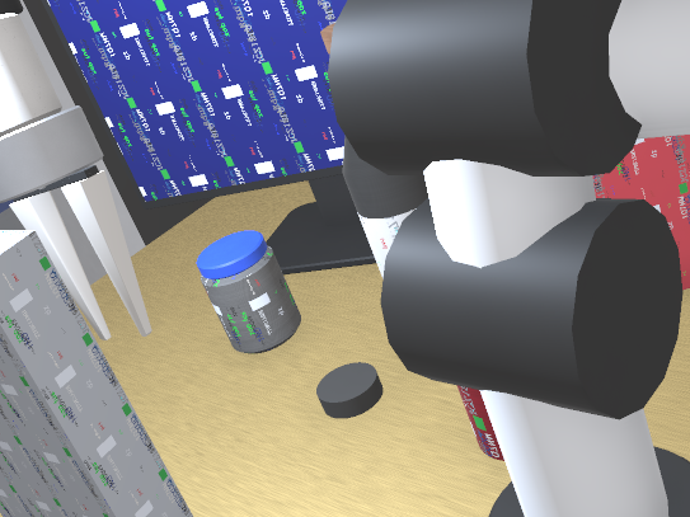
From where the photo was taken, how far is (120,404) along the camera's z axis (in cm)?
65.8

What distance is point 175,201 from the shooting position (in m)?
1.195

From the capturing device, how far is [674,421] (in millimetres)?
663

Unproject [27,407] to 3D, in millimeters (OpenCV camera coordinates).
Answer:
(-218, 102, 635)

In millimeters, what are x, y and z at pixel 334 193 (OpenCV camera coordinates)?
(-12, -77, 1112)

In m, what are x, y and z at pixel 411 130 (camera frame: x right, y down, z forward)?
(0.031, -0.060, 0.440)

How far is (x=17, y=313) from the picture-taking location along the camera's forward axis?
0.594 metres

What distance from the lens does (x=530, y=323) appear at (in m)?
0.434

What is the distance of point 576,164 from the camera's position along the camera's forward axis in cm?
41.2

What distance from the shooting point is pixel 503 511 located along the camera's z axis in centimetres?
59.4

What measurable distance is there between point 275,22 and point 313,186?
0.673ft

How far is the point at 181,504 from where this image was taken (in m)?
0.703

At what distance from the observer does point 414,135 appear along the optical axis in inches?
17.39

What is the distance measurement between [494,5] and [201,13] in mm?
696
